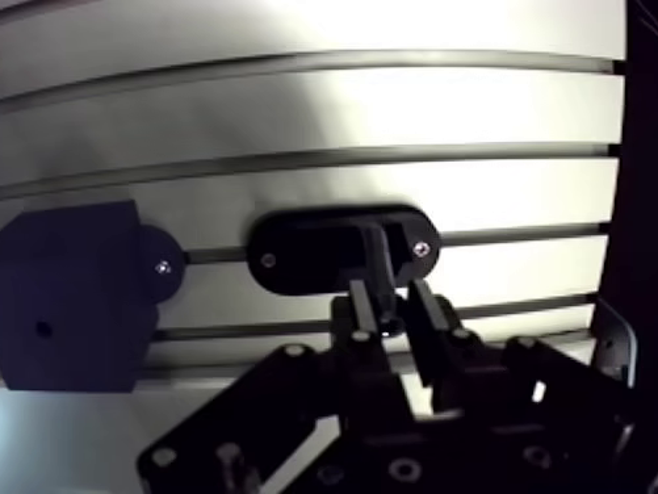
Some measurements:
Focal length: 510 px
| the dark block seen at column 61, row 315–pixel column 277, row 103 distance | 145 mm |
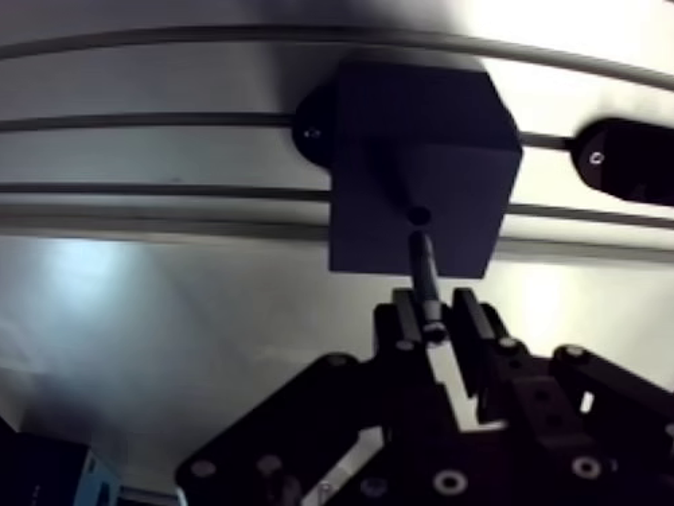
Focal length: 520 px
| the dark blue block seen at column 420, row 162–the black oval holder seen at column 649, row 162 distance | 142 mm |
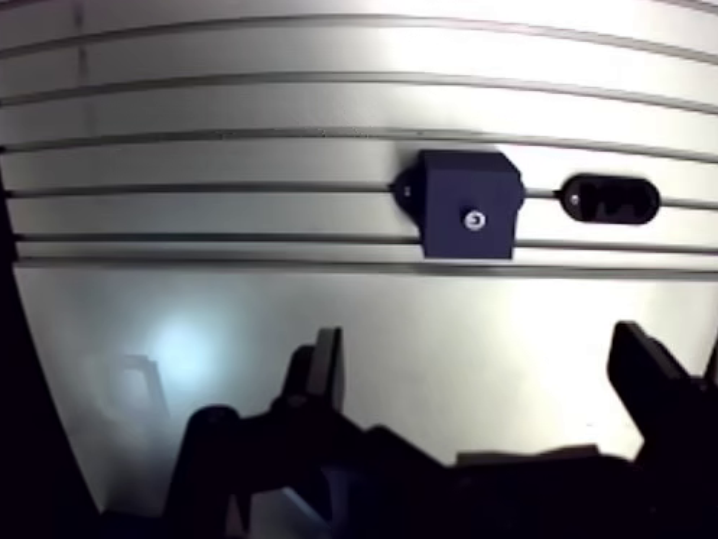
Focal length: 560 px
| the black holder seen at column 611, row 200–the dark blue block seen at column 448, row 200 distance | 161 mm |
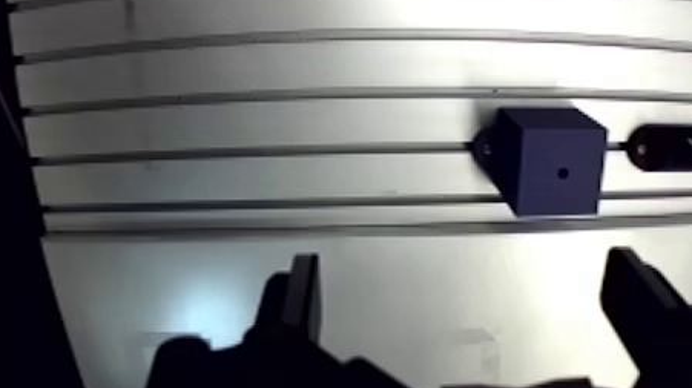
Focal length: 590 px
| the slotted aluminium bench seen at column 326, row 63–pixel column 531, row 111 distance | 179 mm |
